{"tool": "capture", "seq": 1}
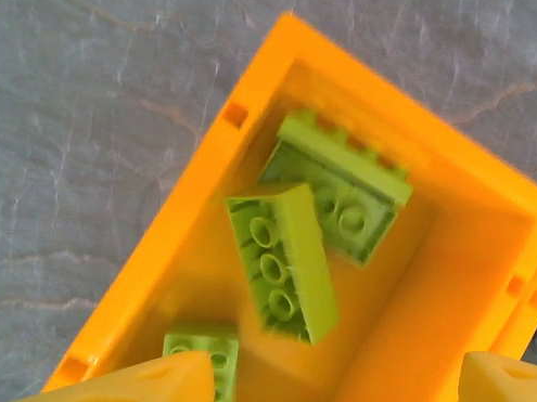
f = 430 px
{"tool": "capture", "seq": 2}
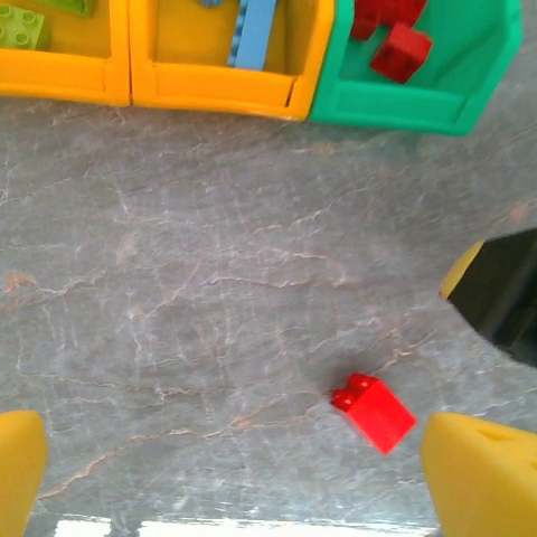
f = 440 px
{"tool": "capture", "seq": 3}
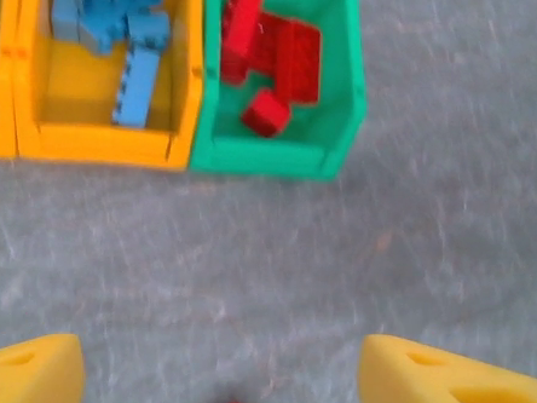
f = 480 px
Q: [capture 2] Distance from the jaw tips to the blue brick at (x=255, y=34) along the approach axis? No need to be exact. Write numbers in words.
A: Twenty-seven centimetres
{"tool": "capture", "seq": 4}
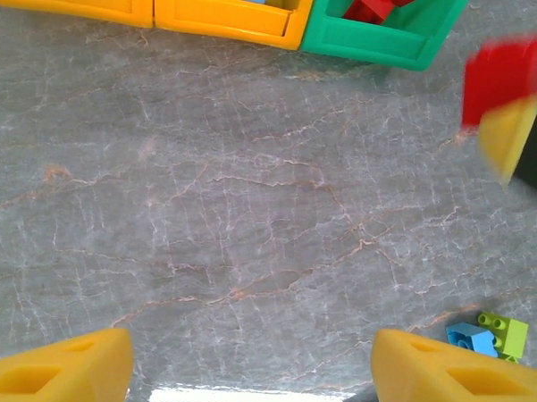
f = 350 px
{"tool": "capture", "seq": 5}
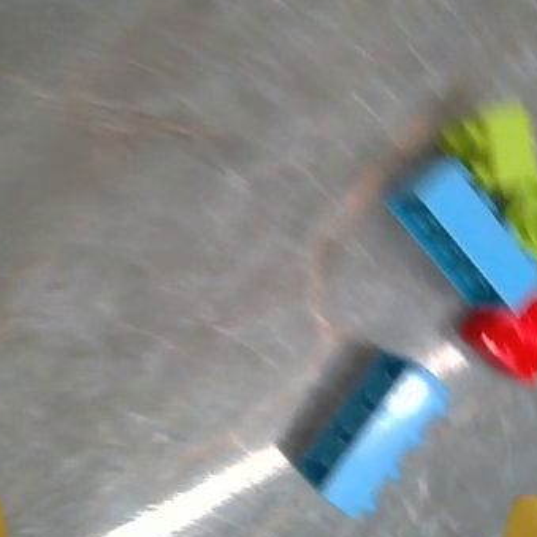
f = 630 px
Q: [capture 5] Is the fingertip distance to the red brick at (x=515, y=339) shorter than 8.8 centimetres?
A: No
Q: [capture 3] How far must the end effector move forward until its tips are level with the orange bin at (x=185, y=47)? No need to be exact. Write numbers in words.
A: Twenty-eight centimetres
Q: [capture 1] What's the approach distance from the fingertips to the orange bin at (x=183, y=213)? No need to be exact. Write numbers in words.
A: Four centimetres
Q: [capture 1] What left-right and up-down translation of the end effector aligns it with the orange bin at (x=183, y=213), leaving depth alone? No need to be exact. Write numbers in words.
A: Left: five centimetres, up: two centimetres
